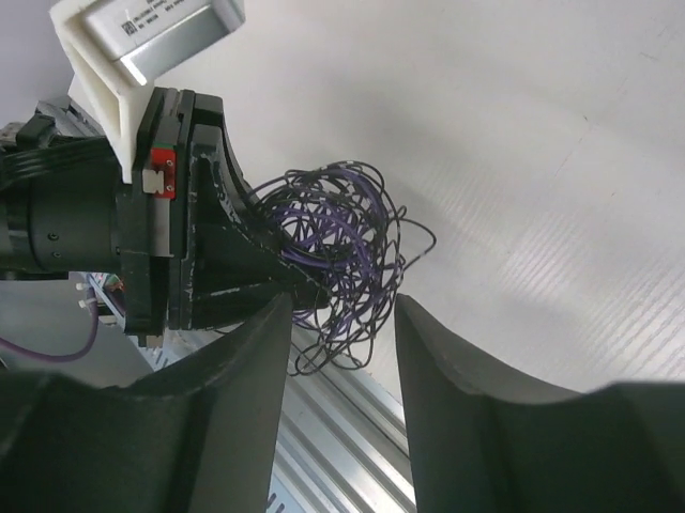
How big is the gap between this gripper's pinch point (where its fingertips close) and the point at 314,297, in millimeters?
75

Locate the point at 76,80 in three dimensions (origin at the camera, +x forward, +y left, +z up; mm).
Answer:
(564, 365, 248)

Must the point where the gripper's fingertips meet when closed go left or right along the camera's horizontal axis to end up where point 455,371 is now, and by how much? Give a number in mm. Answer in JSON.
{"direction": "right", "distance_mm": 24}

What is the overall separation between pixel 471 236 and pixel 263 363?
0.21 m

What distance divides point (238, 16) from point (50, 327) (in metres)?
0.59

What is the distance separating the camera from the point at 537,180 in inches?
10.38

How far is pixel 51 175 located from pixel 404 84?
0.798 feet

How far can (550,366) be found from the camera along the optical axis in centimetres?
25.5

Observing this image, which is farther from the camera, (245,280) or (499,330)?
(499,330)

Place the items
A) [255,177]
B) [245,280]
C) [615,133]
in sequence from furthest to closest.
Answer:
[255,177] > [615,133] > [245,280]

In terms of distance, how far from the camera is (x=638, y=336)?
233 mm

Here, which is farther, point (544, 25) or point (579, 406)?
point (544, 25)

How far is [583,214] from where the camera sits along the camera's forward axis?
0.25 metres

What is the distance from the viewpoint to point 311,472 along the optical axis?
1.100 ft

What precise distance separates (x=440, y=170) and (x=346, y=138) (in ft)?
0.28

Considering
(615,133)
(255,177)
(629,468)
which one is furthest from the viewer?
(255,177)

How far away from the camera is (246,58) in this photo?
15.61 inches

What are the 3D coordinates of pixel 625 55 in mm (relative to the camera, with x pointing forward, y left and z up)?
(243, -166, 122)

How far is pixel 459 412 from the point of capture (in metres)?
0.07

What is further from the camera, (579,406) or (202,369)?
(202,369)

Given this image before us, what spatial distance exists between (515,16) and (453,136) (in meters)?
0.09

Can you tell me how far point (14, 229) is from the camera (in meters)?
0.15

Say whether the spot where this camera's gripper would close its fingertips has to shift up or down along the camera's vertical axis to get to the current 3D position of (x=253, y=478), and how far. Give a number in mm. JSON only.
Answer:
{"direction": "down", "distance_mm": 33}

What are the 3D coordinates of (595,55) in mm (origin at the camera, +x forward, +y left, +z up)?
(251, -153, 126)

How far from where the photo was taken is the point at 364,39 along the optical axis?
332mm

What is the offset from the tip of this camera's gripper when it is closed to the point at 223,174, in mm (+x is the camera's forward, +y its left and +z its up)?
(11, 45, 51)

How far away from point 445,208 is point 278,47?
0.727 ft
